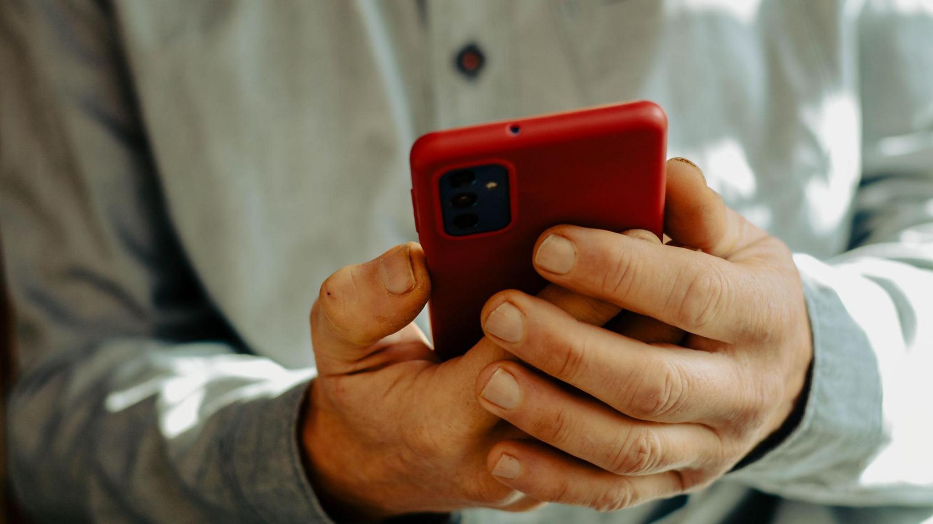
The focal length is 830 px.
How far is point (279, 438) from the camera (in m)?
0.319
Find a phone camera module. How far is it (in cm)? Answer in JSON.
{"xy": [475, 200], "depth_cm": 24.3}
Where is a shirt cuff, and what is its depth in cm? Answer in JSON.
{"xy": [827, 396], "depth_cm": 30.0}
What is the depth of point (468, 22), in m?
0.370
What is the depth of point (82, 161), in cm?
39.2
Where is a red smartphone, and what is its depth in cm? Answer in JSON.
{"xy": [526, 200], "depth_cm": 24.7}
